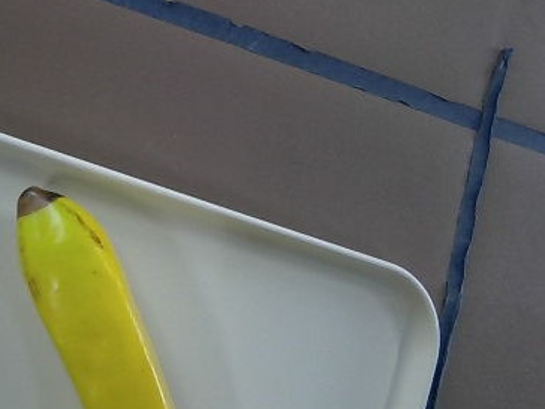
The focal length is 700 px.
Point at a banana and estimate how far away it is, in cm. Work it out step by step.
Position in the image: (75, 279)
Edge pixels: (61, 354), (142, 324)
Apparent span = √((142 − 61)² + (354 − 324)²) = 86 px
Real span ≈ 2.9 cm
Depth = focal length × real span / apparent span = 700 × 2.9 / 86 = 23.6 cm
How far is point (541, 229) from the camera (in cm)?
33.9
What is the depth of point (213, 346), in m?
0.279
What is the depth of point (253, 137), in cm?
29.1
